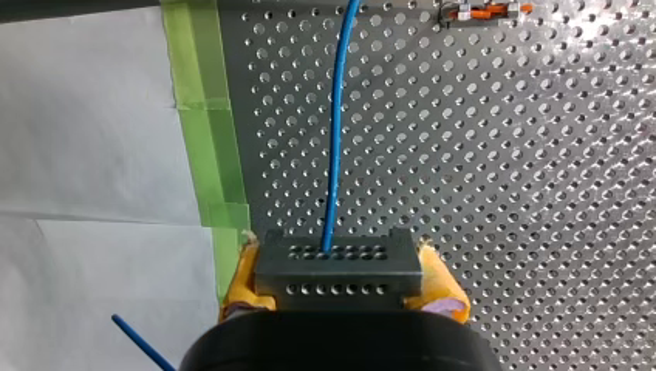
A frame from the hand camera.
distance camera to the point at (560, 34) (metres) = 0.378
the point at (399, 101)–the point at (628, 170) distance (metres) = 0.210
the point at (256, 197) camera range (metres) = 0.456
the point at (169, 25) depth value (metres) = 0.408
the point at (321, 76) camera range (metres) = 0.409
